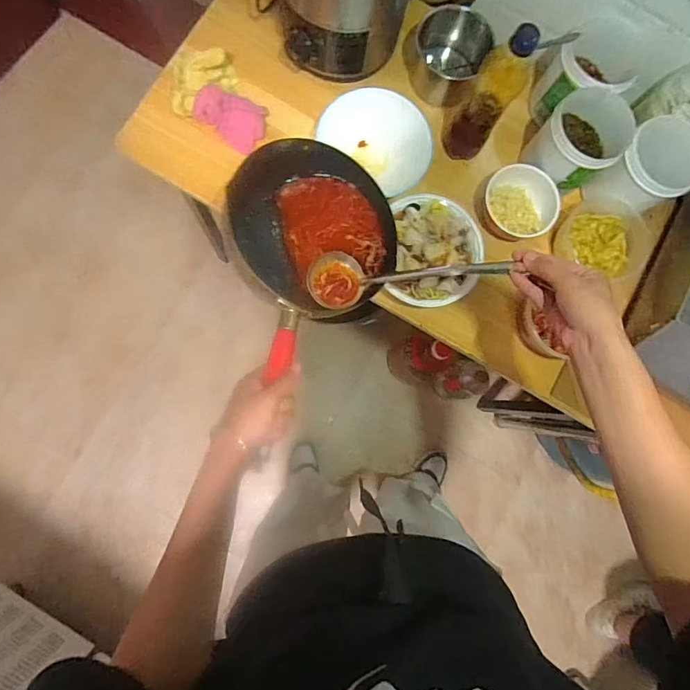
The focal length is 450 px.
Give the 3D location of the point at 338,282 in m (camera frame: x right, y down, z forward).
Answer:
(-0.009, -0.078, 0.562)

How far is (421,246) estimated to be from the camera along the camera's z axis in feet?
2.211

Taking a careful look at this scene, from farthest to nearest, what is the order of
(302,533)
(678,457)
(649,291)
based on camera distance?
(649,291) > (302,533) > (678,457)

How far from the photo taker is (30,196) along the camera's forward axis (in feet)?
4.648

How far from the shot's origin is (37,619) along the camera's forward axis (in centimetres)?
109.7

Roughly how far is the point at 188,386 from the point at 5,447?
532 mm

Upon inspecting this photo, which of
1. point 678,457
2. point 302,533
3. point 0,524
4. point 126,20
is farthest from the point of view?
point 126,20

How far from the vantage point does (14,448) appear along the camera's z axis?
4.254 feet

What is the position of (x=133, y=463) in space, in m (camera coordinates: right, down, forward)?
(-0.636, 0.356, 1.351)

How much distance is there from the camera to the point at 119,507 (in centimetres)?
133.6

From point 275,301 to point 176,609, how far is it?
1.003ft

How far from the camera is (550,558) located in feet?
4.714

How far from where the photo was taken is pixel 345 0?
24.74 inches

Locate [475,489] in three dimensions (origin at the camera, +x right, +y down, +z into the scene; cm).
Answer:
(41.2, 46.2, 145.7)

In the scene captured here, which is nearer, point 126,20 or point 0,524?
point 0,524

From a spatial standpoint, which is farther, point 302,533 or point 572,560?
point 572,560

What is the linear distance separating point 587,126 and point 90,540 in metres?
1.577

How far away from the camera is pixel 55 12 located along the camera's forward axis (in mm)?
1528

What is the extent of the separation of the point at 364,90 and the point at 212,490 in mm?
602

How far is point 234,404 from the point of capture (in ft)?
1.448

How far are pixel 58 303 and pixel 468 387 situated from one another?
4.110 ft

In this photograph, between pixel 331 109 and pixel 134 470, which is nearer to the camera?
pixel 331 109

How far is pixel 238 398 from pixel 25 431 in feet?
3.950
